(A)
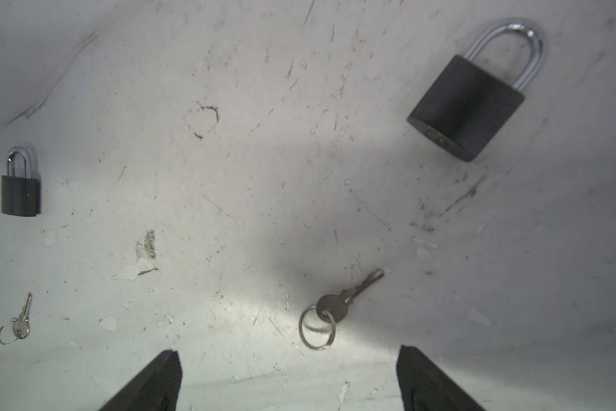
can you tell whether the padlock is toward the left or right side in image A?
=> Right.
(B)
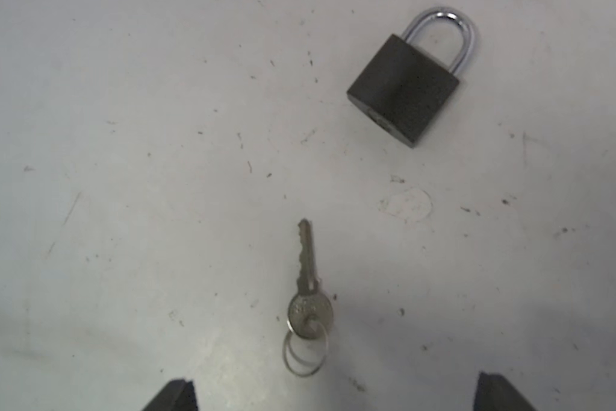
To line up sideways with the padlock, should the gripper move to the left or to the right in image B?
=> Right.
